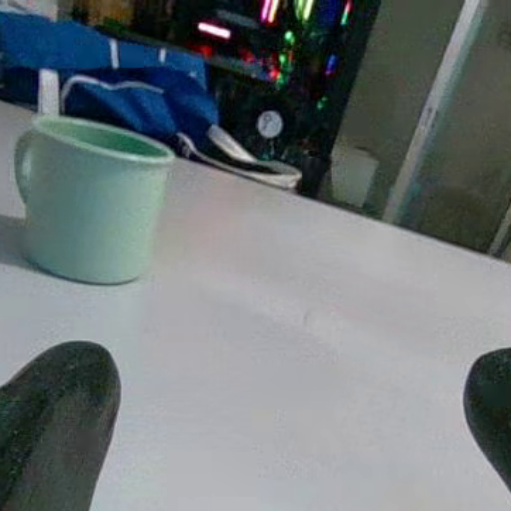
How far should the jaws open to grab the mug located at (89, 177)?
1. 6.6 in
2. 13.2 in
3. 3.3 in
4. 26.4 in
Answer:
3. 3.3 in
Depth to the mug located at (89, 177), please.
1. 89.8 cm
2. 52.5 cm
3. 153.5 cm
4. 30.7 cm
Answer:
4. 30.7 cm
